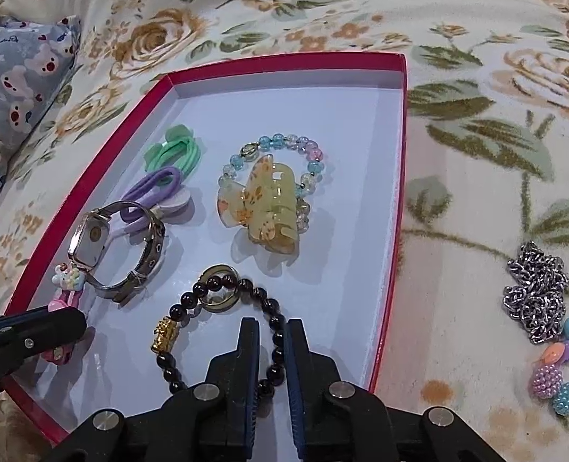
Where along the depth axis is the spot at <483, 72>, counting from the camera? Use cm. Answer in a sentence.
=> The distance from the camera to the spot at <483, 72> is 20.6 centimeters.
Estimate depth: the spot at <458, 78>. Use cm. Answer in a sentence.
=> The depth at the spot at <458, 78> is 21.1 centimeters.
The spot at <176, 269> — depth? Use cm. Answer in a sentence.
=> From the viewpoint of this photo, the spot at <176, 269> is 17.2 centimeters away.
